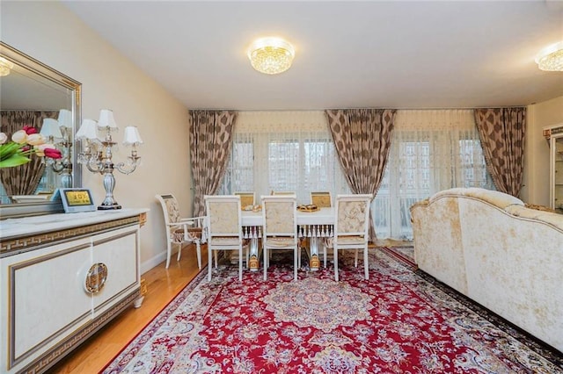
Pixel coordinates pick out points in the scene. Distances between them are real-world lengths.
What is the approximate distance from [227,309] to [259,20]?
2551 millimetres

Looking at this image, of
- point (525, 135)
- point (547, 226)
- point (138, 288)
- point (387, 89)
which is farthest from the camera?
point (525, 135)

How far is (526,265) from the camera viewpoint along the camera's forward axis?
159cm

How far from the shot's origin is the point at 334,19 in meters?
2.18

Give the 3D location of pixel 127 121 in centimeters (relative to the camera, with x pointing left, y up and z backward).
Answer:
(177, 75, -285)

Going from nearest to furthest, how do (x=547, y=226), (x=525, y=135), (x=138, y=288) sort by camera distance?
(x=547, y=226)
(x=138, y=288)
(x=525, y=135)

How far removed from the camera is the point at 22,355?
3.82ft

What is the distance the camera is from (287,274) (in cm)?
304

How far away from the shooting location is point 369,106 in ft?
15.1

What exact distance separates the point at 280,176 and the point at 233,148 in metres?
1.05

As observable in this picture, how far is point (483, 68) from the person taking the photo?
10.2 feet

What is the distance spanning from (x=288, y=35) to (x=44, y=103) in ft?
6.79

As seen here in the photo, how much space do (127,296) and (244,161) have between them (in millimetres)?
3211

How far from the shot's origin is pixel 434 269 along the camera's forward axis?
262 centimetres

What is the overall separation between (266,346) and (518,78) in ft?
15.1

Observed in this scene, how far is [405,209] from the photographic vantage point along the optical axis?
4.82 metres

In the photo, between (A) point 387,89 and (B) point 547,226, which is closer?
(B) point 547,226

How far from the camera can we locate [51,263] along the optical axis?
4.31 ft

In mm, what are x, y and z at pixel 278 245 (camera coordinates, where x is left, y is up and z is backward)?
(35, -665, -2826)

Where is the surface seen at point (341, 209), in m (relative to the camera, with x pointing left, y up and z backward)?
(-0.67, -0.25, -2.75)

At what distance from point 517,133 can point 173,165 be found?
6.29 metres

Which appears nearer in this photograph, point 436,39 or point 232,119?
point 436,39

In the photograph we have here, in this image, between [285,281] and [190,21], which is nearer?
[190,21]
